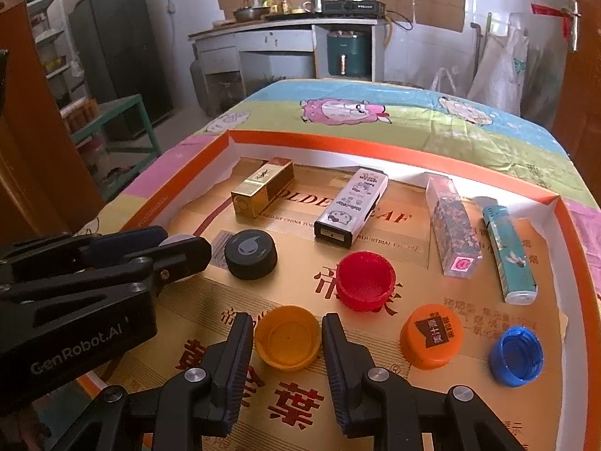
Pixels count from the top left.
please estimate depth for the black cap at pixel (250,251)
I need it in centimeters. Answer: 15.5 cm.
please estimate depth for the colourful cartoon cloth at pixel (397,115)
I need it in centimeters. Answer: 31.1 cm.
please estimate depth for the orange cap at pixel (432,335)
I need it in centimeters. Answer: 11.0 cm.
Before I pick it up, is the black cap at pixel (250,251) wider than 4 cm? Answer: No.
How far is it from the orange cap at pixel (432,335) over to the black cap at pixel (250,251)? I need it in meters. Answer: 0.104 m.
